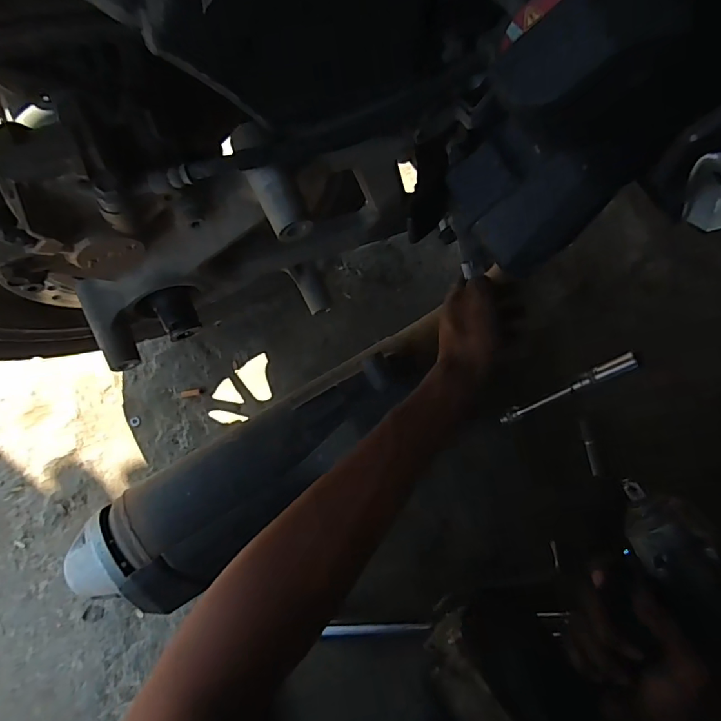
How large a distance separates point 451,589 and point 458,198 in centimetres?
45.9

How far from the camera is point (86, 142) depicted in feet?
0.845

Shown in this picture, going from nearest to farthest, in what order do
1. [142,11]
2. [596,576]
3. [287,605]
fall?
[142,11], [287,605], [596,576]

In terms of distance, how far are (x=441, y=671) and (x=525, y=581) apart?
202mm

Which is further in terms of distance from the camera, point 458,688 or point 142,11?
point 458,688

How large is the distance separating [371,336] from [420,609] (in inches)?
13.89

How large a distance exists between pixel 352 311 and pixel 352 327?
0.025 m

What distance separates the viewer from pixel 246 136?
0.918 feet

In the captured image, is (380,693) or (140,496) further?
(380,693)

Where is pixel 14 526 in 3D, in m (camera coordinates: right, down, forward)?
(-0.438, 0.210, 0.596)

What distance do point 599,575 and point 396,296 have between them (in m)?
0.439

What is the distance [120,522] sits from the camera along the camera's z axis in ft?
1.448

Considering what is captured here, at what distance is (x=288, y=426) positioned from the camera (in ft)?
1.580

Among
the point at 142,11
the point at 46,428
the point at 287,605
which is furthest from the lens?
the point at 46,428

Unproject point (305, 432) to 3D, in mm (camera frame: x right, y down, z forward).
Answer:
(-56, 73, 478)

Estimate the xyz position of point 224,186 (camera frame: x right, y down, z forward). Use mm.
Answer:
(-91, -116, 314)

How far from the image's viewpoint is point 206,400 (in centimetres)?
64.0

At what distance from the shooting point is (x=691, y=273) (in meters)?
0.737

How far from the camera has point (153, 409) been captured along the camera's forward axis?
641 mm

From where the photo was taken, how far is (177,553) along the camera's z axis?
0.429m

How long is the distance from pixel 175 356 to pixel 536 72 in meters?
0.564

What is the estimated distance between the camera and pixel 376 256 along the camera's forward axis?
2.250ft

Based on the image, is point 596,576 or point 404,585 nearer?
point 596,576
